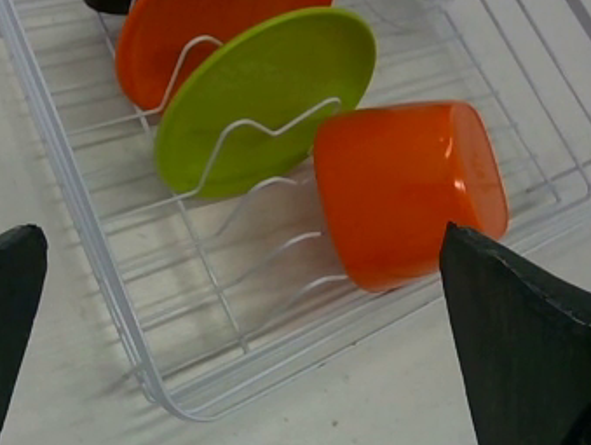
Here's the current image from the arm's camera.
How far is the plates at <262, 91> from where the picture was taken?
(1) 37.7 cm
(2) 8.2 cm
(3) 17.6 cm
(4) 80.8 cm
1

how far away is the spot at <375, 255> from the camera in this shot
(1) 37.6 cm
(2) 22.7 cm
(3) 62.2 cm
1

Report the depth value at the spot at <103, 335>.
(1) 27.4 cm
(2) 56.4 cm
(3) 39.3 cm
3

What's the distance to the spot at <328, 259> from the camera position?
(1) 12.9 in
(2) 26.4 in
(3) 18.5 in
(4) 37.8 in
3

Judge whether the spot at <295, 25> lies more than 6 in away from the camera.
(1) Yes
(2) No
1

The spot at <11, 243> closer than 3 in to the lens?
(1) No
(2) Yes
1

